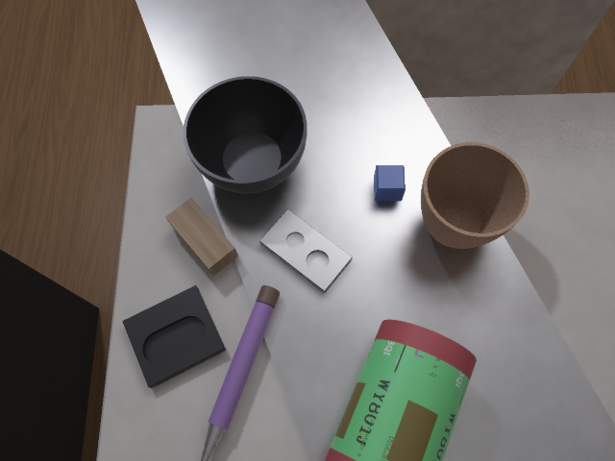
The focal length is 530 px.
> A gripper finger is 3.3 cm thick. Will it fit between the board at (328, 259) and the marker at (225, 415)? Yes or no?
No
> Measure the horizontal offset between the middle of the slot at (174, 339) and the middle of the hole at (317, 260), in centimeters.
12.6
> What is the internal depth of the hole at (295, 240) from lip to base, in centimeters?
0.4
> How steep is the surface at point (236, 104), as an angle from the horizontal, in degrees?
67
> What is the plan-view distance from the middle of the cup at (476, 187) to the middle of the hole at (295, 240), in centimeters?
13.4
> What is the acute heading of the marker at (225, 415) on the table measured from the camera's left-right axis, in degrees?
70
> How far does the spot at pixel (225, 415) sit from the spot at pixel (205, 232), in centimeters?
13.9
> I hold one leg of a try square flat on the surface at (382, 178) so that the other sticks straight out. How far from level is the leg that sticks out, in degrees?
88
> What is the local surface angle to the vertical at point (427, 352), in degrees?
87
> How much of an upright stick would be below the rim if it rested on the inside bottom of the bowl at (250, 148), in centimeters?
4.8
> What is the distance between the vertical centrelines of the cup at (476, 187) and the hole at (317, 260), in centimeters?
12.0
